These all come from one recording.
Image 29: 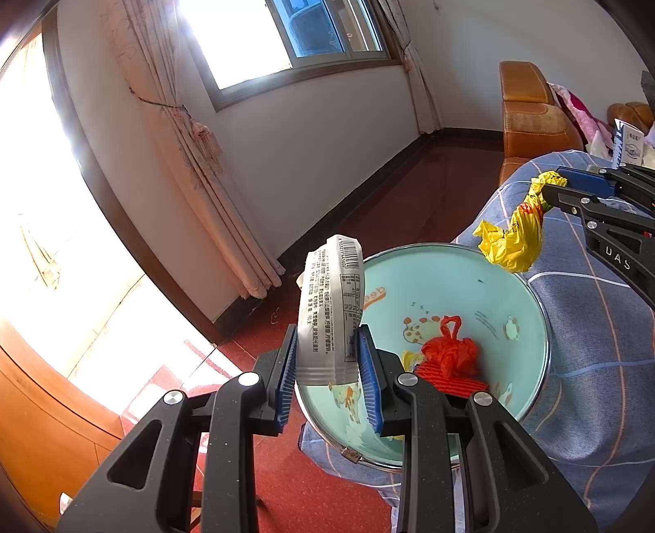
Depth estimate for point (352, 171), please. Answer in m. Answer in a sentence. Point (352, 171) has a depth from the camera of 1.545 metres.
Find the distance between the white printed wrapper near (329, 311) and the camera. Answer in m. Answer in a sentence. The range from the camera to the white printed wrapper near (329, 311) is 0.116 metres.
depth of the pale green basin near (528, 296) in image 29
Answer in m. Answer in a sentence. The z-distance from the camera to the pale green basin near (528, 296) in image 29 is 0.171 metres.
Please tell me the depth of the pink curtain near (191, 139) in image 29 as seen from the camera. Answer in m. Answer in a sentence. The camera depth at the pink curtain near (191, 139) in image 29 is 0.672 metres.
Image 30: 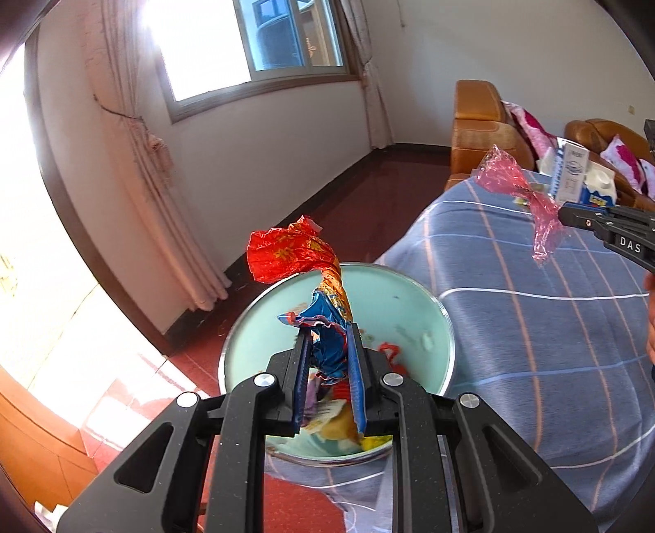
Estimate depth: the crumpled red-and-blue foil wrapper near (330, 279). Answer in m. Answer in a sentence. Seen from the camera, the crumpled red-and-blue foil wrapper near (330, 279) lies at a depth of 0.169 metres.
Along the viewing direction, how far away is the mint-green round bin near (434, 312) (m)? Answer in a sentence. The camera sees the mint-green round bin near (434, 312) at a depth of 0.233 metres.
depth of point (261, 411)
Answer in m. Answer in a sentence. The distance between the lens and point (261, 411) is 0.065 metres.
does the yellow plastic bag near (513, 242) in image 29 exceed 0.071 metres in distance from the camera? Yes.
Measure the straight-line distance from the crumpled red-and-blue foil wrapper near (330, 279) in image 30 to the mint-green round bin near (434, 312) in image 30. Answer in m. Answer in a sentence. In the real scene, the crumpled red-and-blue foil wrapper near (330, 279) in image 30 and the mint-green round bin near (434, 312) in image 30 are separated by 0.128 metres, point to point.
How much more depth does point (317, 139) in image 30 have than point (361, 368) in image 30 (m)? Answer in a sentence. Point (317, 139) in image 30 sits deeper in the scene than point (361, 368) in image 30, by 1.533 metres.
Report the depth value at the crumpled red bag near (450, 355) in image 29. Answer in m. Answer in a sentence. From the lens, the crumpled red bag near (450, 355) in image 29 is about 0.281 metres away.
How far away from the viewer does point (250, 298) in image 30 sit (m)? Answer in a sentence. The depth of point (250, 298) in image 30 is 1.180 metres.
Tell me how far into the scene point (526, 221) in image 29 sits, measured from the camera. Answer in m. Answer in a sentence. The distance from the camera to point (526, 221) in image 29 is 0.145 metres.
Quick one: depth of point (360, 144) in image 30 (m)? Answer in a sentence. Point (360, 144) in image 30 has a depth from the camera of 2.166 metres.
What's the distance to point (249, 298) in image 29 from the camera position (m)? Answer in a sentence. The camera sees point (249, 298) in image 29 at a depth of 1.118 metres.
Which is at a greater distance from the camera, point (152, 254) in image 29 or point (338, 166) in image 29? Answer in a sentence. Measured from the camera, the farther of point (152, 254) in image 29 and point (338, 166) in image 29 is point (338, 166) in image 29.
